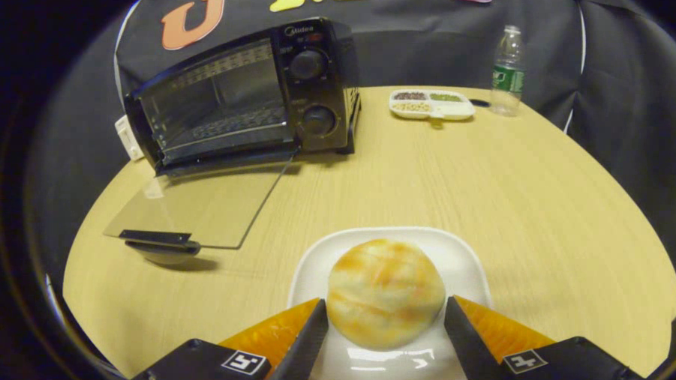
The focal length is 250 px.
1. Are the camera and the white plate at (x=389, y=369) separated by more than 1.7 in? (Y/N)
Y
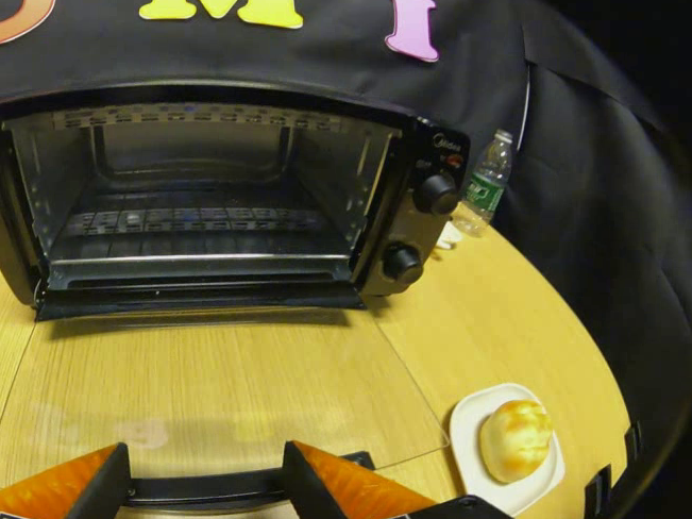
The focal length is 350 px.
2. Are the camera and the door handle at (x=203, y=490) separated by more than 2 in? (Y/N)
Y
